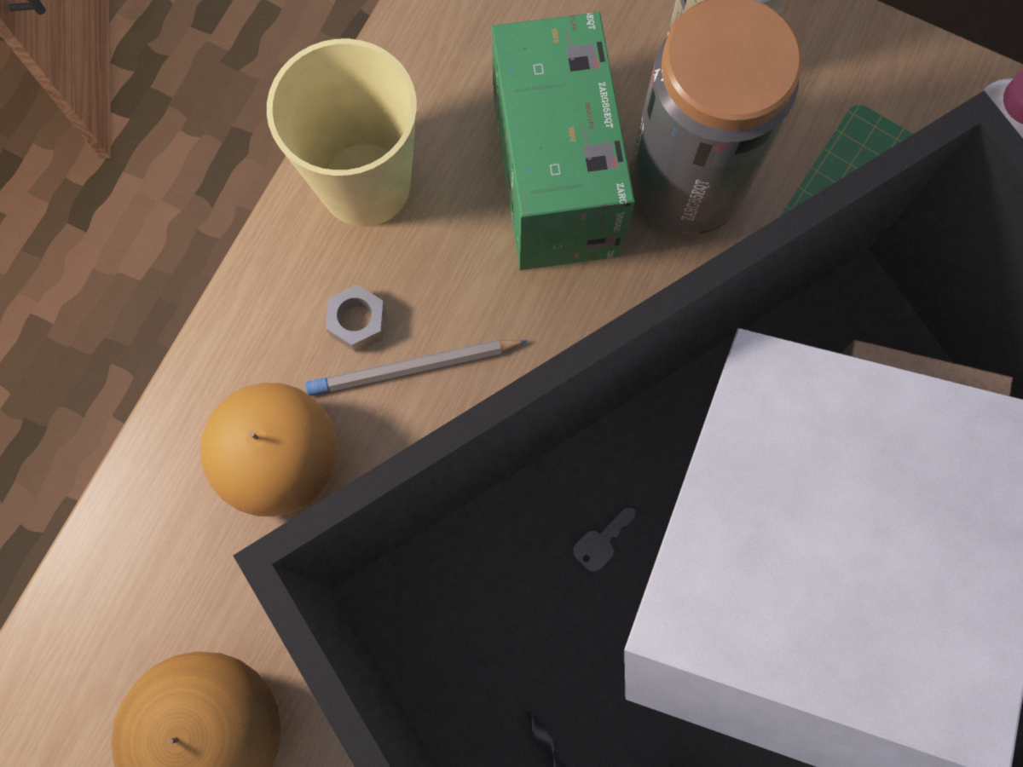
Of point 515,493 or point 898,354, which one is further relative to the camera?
point 515,493

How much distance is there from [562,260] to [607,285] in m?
0.032

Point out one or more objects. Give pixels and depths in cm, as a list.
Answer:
- box (561, 141): 61.4 cm
- jar (713, 112): 54.8 cm

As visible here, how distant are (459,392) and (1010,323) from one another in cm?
30.4

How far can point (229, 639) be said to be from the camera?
2.089 feet

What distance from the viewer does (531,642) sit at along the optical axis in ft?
2.075

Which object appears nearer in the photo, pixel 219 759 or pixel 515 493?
pixel 219 759

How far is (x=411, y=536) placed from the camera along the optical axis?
639mm

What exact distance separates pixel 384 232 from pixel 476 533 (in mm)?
193

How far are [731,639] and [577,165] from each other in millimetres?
276

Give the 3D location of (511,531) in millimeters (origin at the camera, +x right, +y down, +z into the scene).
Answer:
(0, 84, 647)

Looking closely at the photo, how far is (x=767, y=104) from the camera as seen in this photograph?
0.548 m

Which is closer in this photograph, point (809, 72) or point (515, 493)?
point (515, 493)

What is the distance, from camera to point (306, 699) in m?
0.629

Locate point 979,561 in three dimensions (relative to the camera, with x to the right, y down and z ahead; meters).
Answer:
(0.189, 0.072, 0.458)

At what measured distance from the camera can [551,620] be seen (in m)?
0.635

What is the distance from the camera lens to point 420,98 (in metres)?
0.715

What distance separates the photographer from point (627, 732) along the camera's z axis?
621 mm
